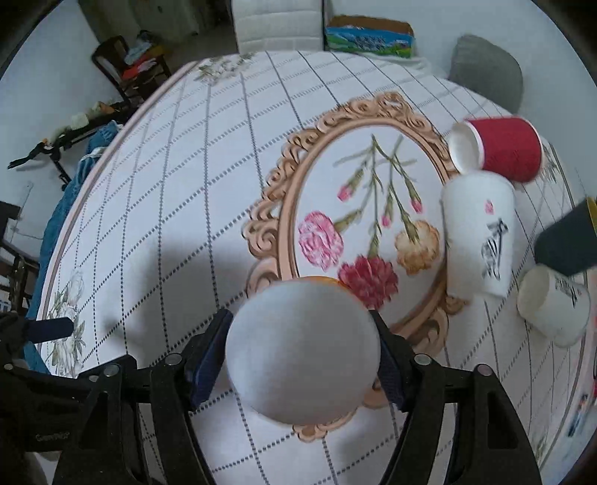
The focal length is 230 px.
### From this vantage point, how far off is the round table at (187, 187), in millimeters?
About 260 millimeters

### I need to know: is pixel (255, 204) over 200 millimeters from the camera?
Yes

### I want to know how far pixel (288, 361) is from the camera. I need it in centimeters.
About 7.9 centimeters

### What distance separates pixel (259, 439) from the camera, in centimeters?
About 15.6 centimeters

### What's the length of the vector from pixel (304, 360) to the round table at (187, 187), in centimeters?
About 25.9 centimeters

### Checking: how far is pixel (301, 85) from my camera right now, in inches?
About 12.7 inches

